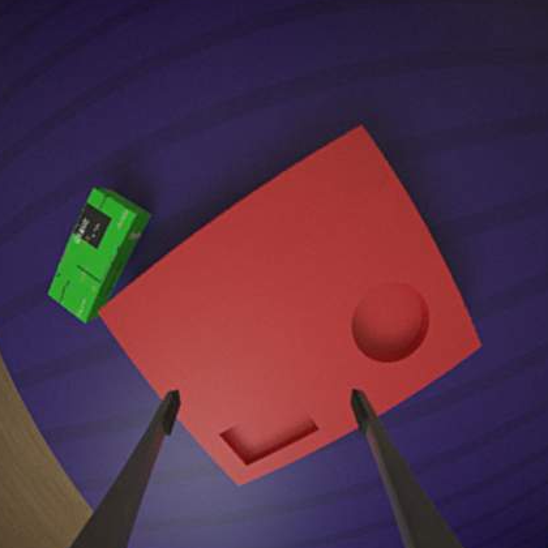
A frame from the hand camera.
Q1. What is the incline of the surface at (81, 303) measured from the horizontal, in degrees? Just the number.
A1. 0

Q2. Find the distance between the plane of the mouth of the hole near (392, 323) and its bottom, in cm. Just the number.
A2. 1

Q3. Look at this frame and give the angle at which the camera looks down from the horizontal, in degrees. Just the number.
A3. 83

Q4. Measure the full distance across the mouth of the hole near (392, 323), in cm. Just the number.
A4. 4

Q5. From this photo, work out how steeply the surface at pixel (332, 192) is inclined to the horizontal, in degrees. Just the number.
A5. 0

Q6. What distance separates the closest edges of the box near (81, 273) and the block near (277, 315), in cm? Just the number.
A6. 1

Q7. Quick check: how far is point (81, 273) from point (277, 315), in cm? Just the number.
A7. 11

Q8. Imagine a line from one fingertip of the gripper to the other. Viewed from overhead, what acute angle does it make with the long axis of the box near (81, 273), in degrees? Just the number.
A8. 57

